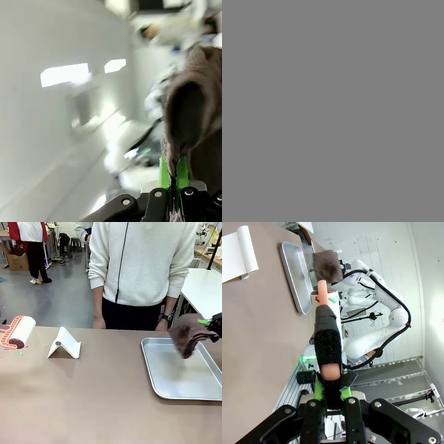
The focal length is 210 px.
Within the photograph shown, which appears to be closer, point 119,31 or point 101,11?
point 101,11

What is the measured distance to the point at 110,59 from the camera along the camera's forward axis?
4.303m

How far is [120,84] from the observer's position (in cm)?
484.1

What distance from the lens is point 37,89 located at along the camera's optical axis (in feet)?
7.454

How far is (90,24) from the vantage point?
3506mm

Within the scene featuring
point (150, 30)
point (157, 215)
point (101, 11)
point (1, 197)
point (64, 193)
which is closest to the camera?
point (157, 215)

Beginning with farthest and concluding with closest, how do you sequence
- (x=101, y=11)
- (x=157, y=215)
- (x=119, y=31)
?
(x=119, y=31)
(x=101, y=11)
(x=157, y=215)

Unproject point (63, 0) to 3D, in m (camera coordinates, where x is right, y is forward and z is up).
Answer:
(-0.700, 2.700, 1.552)

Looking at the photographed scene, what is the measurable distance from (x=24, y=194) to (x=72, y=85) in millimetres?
1621

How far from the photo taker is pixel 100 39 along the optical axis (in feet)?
12.822

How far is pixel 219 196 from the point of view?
0.088 metres

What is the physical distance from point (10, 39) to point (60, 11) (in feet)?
3.482

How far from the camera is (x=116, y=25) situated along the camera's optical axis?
15.447 ft

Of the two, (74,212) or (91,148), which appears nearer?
(74,212)

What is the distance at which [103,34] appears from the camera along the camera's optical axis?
4.032 metres

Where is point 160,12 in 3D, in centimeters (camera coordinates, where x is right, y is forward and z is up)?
(137.1, 551.1, 280.0)

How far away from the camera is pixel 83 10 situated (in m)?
3.252

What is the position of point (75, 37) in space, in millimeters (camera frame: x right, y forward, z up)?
(-546, 3030, 1082)

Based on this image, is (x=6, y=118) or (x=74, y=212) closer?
(x=6, y=118)

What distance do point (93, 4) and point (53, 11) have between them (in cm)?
140.2

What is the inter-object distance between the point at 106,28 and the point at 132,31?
5.813ft

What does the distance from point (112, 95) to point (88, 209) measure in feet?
7.454

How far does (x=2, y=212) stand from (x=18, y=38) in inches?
66.81
